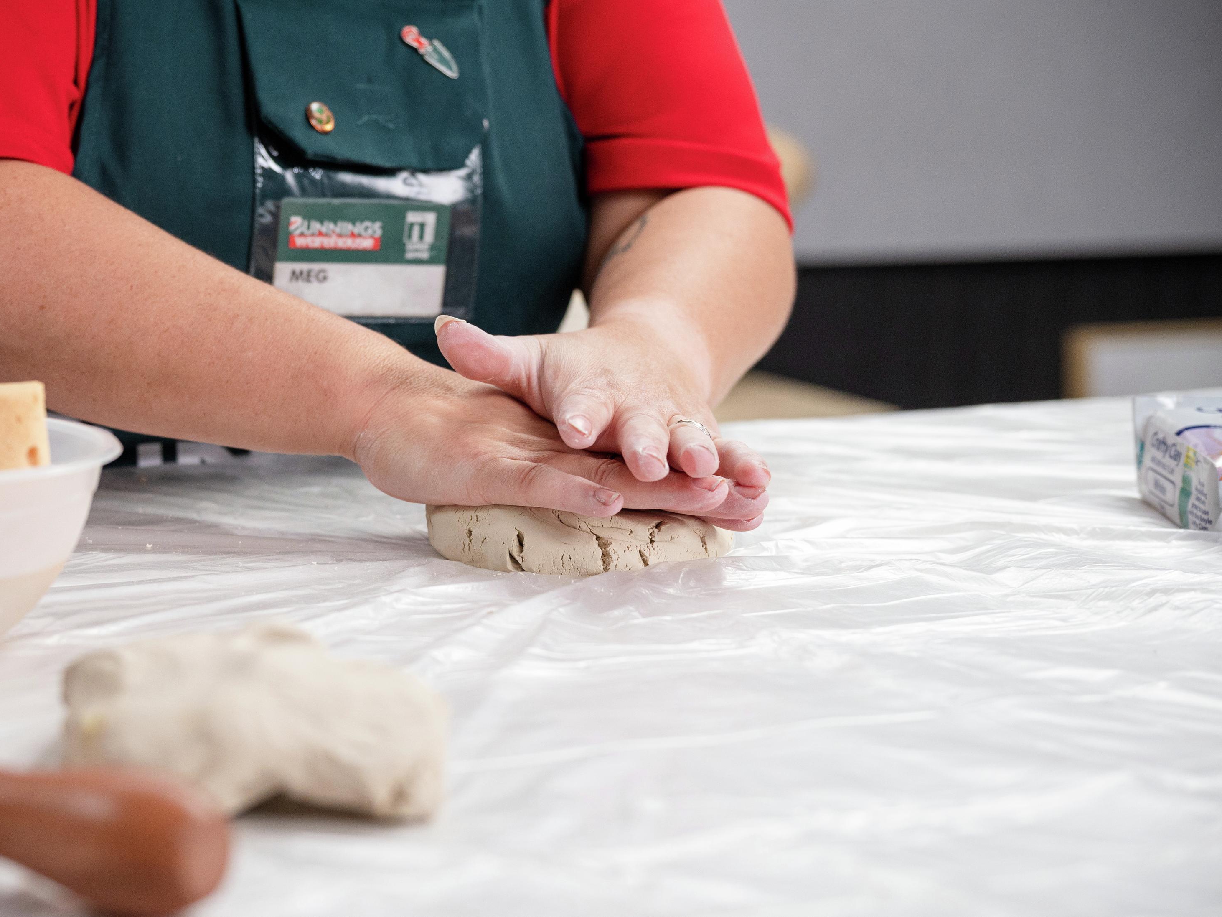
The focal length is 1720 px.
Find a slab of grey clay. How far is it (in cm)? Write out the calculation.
Pixel: (568, 539)
Edges: (428, 536), (731, 543)
Apparent size = √((731 - 428)² + (543 - 536)²) = 303 px
True size ≈ 13.8 cm
Depth = focal length × true size / apparent size = 1720 × 13.8 / 303 = 78.3 cm
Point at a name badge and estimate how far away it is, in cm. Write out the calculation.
Pixel: (364, 256)
Edges: (275, 245), (444, 264)
Apparent size = √((444 - 275)² + (264 - 245)²) = 170 px
True size ≈ 10.2 cm
Depth = focal length × true size / apparent size = 1720 × 10.2 / 170 = 103.2 cm
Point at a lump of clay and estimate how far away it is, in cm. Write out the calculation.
Pixel: (263, 722)
Edges: (68, 689), (443, 751)
Apparent size = √((443 - 68)² + (751 - 689)²) = 380 px
True size ≈ 11.6 cm
Depth = focal length × true size / apparent size = 1720 × 11.6 / 380 = 52.5 cm
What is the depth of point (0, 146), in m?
0.83
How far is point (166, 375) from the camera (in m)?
0.84
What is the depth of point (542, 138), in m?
1.10
